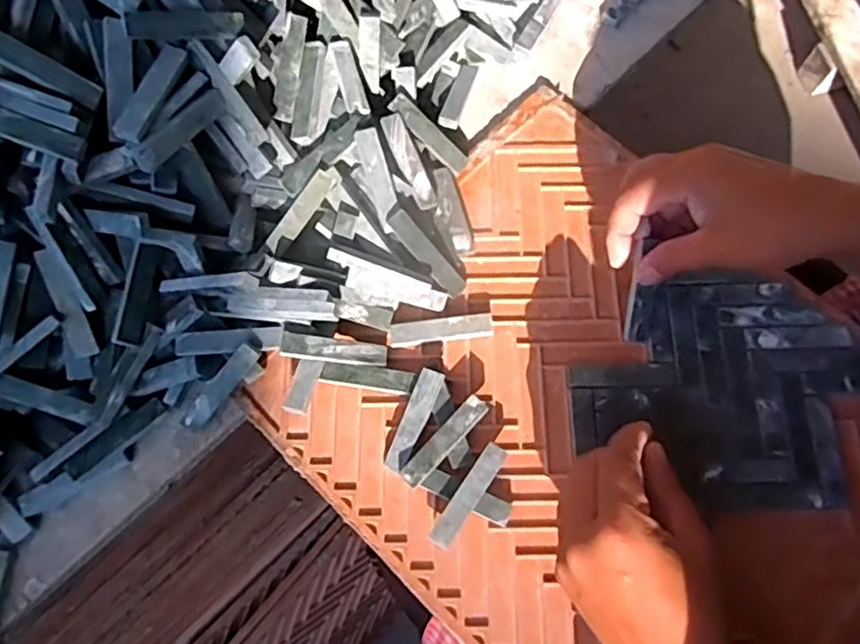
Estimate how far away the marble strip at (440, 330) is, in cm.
41.4
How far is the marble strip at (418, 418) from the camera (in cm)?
38.2
